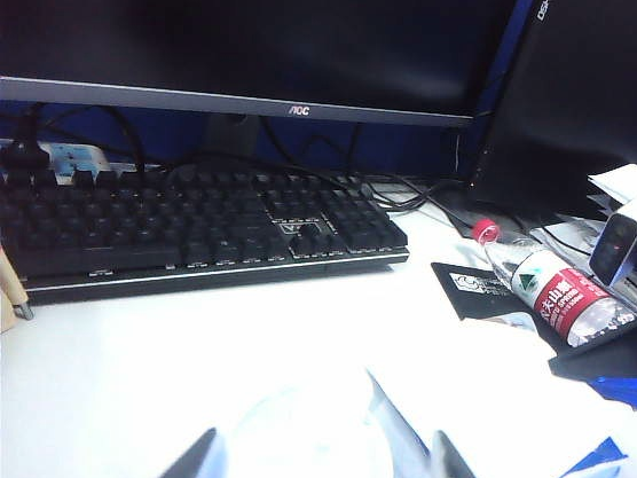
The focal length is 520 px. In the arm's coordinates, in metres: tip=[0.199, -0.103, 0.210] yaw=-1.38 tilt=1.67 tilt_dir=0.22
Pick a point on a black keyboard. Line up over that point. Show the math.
Black keyboard: pixel (195, 228)
Spot straight below the gripper: below the image
Error right in the image ≈ -0.122 m
Error up in the image ≈ 0.342 m
Image right, in the arm's axes = (cos(yaw), sin(yaw)) = (cos(-1.38), sin(-1.38)) = (0.190, -0.982)
Image up, in the arm's axes = (-sin(yaw), cos(yaw)) = (0.982, 0.190)
Move = error right × image right + error up × image up = -0.122 × (0.190, -0.982) + 0.342 × (0.982, 0.190) = (0.313, 0.185) m
New position = tip + move = (0.199, -0.103) + (0.313, 0.185) = (0.512, 0.082) m
Length of the move = √(0.313² + 0.185²) = 0.364 m
Lined up before moving (within 0.02 m)? 0.364 ≥ 0.02, so no
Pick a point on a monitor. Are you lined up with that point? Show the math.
Monitor: pixel (252, 33)
Spot straight below the gripper: below the image
Error right in the image ≈ -0.112 m
Error up in the image ≈ 0.410 m
Image right, in the arm's axes = (cos(yaw), sin(yaw)) = (cos(-1.38), sin(-1.38)) = (0.190, -0.982)
Image up, in the arm's axes = (-sin(yaw), cos(yaw)) = (0.982, 0.190)
Move = error right × image right + error up × image up = -0.112 × (0.190, -0.982) + 0.410 × (0.982, 0.190) = (0.381, 0.188) m
New position = tip + move = (0.199, -0.103) + (0.381, 0.188) = (0.580, 0.085) m
Length of the move = √(0.381² + 0.188²) = 0.425 m
Lined up (within 0.02 m)? 0.425 ≥ 0.02, so no
